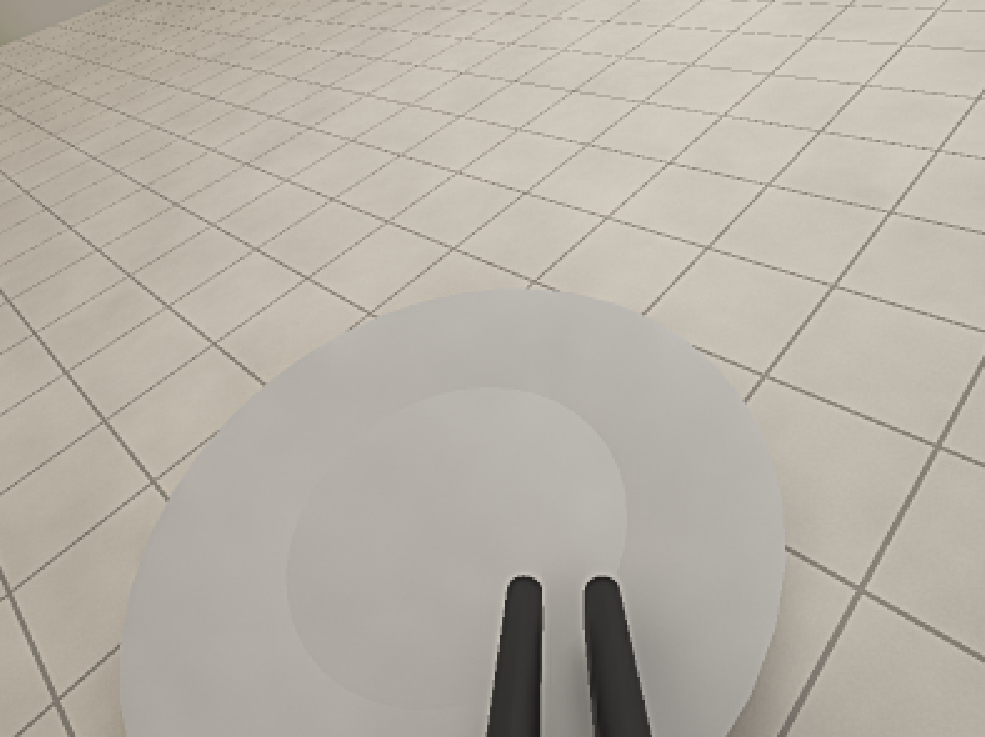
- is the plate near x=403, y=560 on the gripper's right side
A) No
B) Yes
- A
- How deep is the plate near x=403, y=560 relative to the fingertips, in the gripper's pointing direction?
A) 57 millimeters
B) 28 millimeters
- B
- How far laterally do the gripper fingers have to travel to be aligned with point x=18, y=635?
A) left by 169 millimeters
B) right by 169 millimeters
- A
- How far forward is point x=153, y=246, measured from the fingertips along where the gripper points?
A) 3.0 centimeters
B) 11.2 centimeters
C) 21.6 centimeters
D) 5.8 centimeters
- C
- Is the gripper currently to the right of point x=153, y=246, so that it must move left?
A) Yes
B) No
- A
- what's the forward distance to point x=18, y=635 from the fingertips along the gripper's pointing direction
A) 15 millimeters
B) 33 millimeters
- B
